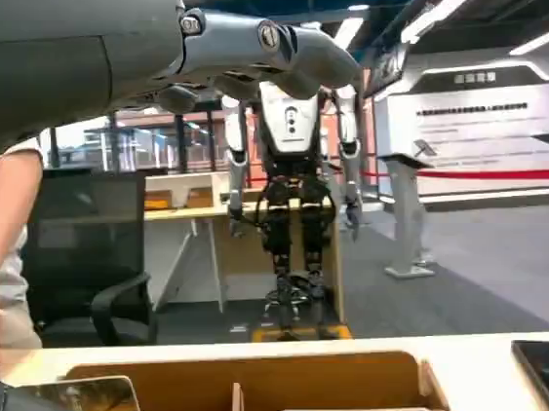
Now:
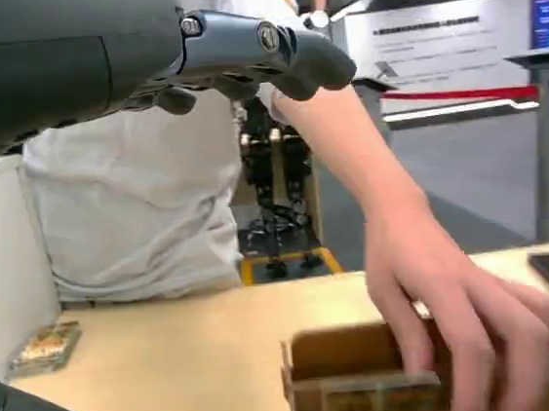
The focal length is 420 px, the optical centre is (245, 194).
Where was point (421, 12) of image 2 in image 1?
[466, 96]
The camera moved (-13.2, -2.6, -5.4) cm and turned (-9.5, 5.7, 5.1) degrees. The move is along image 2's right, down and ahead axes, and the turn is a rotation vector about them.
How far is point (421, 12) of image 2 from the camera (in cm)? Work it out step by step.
Same point in image 1: (466, 96)
Lens distortion: small
Corrected for the turn = (466, 96) rotated by (9.5, -5.7, -5.1) degrees = (413, 7)
Parallax in x = 413 - 421 = -8 px, too small to triangulate
Depth by eye ≈ 559.7 cm
